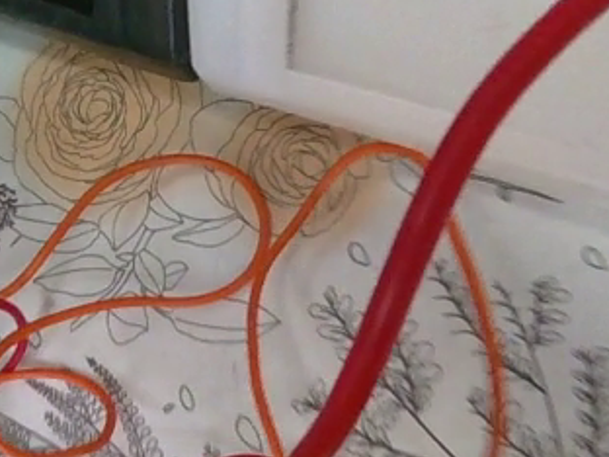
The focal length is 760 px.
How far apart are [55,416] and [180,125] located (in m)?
0.060

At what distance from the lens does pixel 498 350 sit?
0.413ft

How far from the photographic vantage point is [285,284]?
0.135 meters

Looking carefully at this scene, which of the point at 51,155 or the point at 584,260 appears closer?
the point at 584,260

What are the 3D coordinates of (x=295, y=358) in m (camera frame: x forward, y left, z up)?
(0.133, 0.002, -0.023)

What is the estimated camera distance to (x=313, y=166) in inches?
5.42

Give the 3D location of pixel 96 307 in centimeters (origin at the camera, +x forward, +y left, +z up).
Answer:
(14.2, 4.0, -1.5)

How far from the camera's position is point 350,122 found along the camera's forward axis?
0.343ft

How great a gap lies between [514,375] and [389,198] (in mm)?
36

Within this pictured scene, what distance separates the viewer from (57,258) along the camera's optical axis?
0.480ft

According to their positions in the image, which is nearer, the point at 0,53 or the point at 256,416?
the point at 256,416

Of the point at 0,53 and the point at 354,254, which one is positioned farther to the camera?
the point at 0,53

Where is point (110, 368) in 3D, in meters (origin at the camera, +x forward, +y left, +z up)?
(0.140, 0.037, -0.026)

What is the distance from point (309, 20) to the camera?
0.323ft

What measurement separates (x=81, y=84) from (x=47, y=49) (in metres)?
0.012

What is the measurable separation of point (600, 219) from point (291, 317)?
5.3 cm

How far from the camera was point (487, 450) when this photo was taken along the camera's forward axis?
0.407 feet

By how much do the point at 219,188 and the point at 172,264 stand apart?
0.65 inches

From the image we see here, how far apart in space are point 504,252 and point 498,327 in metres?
0.012

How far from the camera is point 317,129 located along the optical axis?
0.454 feet

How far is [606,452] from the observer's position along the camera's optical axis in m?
0.120
